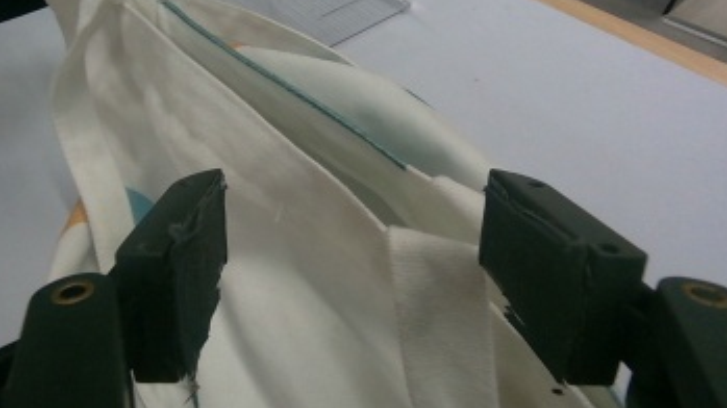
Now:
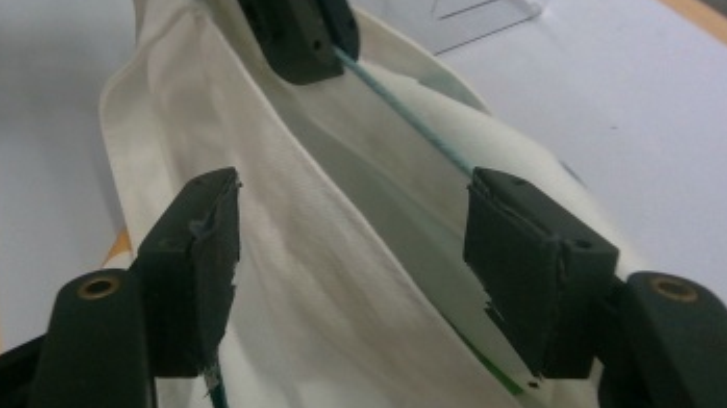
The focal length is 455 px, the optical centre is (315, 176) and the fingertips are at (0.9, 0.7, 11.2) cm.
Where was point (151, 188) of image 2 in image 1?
[98, 163]
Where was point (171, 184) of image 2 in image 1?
[115, 159]
